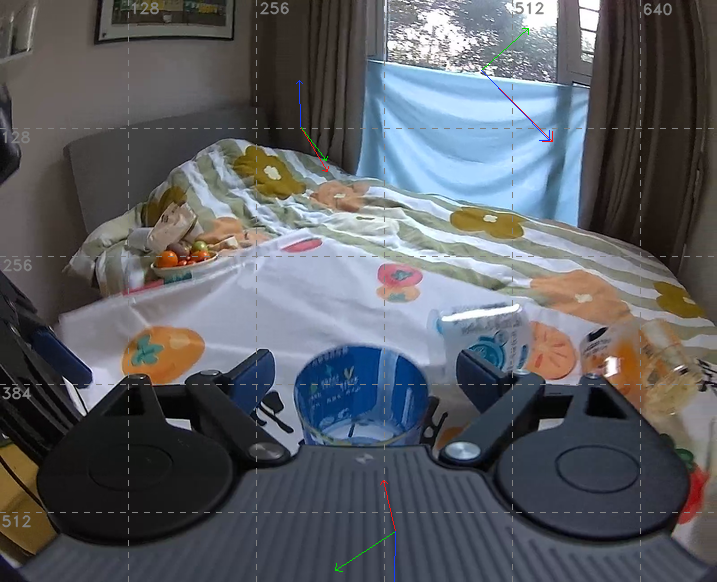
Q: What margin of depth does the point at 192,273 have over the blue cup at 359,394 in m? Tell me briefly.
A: It's 0.157 m deeper.
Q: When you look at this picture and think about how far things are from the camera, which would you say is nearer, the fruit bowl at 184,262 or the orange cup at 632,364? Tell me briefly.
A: The closer one is the orange cup.
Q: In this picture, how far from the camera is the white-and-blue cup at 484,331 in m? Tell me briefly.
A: 0.232 m.
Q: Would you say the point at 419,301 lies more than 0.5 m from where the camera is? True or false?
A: false
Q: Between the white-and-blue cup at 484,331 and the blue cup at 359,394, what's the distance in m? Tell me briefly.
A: Around 0.105 m.
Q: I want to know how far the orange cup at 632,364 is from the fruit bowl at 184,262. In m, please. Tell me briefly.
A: 0.922 m or so.
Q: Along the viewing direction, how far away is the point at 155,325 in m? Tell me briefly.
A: About 0.300 m from the camera.
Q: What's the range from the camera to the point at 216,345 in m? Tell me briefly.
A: About 0.297 m from the camera.
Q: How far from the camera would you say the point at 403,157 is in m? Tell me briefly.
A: Roughly 1.625 m.
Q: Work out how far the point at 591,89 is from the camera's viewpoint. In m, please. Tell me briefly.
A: Estimated at 0.959 m.
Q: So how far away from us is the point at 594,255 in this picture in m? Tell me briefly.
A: Approximately 0.889 m.
